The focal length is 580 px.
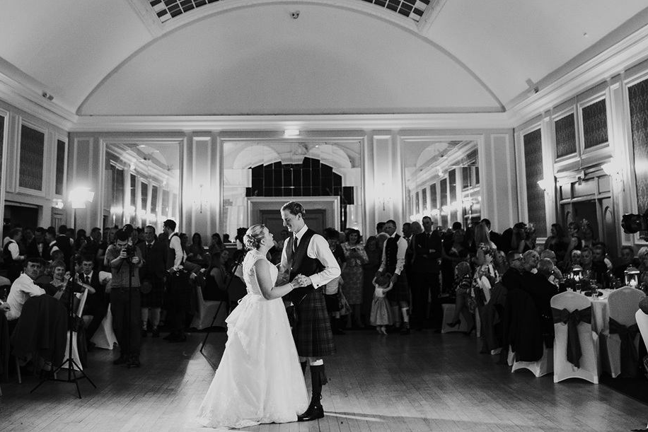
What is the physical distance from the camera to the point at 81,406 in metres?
4.53

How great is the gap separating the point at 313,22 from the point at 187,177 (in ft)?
13.5

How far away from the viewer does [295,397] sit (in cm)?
407

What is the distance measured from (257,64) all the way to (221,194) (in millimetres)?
2812

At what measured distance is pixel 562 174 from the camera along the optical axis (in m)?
10.3

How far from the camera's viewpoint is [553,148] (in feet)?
34.9

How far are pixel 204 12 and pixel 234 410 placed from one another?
9.29m

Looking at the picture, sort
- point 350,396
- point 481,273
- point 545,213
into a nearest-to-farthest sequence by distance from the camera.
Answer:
point 350,396 < point 481,273 < point 545,213

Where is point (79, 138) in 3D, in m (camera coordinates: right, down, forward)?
(-5.13, -1.62, 12.08)

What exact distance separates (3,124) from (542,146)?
9.56 meters

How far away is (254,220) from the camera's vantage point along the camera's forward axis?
1289 centimetres

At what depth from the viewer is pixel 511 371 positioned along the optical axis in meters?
5.62

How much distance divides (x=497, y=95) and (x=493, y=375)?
809 cm

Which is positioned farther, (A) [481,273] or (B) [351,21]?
(B) [351,21]

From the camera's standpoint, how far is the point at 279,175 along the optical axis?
42.6 feet

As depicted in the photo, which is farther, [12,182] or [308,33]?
[308,33]

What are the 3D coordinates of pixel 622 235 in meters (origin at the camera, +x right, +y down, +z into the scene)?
(4.39, 0.29, 8.46)

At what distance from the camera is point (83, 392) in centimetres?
495

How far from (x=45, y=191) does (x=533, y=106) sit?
372 inches

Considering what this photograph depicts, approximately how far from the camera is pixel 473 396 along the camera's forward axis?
475cm

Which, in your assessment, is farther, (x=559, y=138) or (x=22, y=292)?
(x=559, y=138)

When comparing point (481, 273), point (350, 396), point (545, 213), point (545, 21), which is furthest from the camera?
point (545, 213)

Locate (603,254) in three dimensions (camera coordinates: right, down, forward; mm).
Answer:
(3402, 466, 7022)
